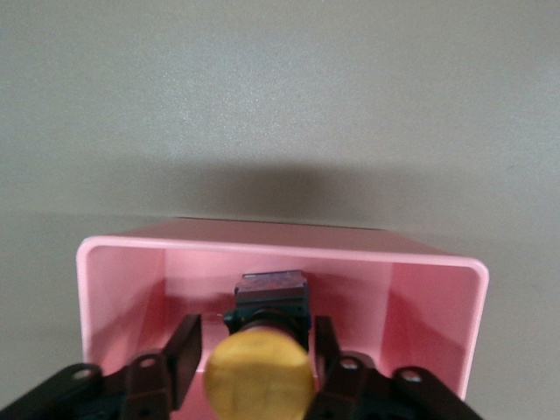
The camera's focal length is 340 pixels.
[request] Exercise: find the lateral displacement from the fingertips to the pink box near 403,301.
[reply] Close to 7.5 centimetres to the right.
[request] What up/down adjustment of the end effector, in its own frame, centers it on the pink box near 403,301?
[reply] Nudge it 1.0 centimetres up.
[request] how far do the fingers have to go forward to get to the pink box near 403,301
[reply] 1.6 centimetres ahead.
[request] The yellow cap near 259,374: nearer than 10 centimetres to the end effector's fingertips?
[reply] Yes
